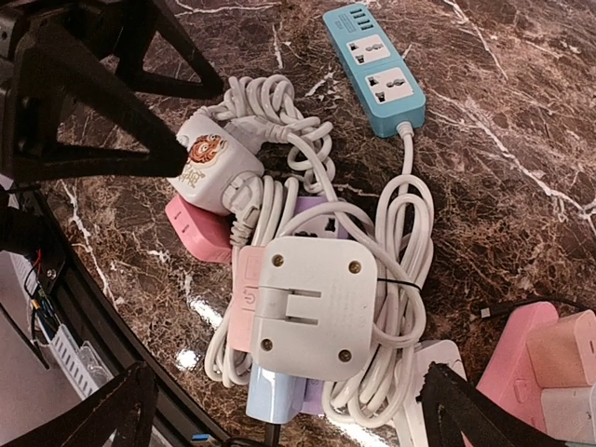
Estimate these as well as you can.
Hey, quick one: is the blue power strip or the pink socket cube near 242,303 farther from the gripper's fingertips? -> The blue power strip
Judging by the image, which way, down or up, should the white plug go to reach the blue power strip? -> Up
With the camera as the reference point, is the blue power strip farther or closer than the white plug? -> Farther
